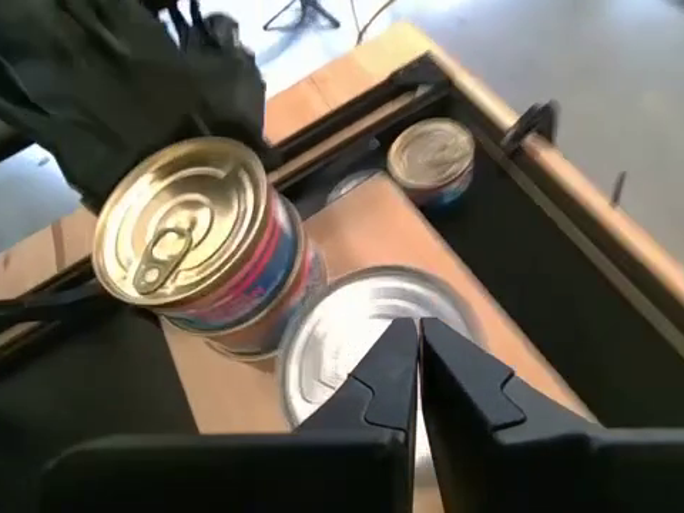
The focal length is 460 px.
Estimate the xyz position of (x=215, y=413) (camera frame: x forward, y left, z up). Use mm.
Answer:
(300, 80, -100)

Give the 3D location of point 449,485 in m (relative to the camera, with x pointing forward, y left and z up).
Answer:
(0.078, -0.019, -0.039)

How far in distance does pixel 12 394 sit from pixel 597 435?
0.668 m

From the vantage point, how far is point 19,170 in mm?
2253

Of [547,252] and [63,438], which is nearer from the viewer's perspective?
[547,252]

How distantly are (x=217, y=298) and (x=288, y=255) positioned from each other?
0.138 ft

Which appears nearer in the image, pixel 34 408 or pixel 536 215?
pixel 536 215

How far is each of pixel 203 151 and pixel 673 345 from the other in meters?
0.381

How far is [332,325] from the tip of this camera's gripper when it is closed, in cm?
12.6

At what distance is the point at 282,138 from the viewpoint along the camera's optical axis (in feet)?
1.933

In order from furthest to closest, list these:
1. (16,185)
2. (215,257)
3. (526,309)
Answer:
1. (16,185)
2. (526,309)
3. (215,257)

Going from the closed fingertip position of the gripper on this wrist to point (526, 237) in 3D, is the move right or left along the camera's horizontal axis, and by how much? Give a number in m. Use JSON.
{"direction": "right", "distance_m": 0.164}

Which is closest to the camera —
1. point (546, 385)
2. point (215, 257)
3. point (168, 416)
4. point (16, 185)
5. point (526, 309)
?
point (215, 257)

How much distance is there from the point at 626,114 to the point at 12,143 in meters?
1.624

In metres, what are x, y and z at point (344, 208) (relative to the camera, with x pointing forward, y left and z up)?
(0.344, -0.002, 0.035)

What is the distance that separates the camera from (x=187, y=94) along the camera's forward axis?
250 mm

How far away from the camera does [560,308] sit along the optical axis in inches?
15.86

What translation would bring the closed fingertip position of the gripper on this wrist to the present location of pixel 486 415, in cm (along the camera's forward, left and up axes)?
(-4.7, -0.1, -0.3)

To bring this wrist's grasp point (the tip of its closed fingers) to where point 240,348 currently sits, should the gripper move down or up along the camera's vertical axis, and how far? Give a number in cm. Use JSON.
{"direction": "down", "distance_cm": 3.2}

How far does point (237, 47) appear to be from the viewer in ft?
0.974

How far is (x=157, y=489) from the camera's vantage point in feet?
0.116

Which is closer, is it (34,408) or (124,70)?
(124,70)

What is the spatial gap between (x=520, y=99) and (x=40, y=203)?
2.019 m

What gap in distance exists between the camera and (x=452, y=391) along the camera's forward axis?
73 millimetres

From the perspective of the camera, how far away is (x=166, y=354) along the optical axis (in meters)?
0.514

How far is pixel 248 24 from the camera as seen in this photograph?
2.341 meters

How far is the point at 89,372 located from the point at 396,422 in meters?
0.566
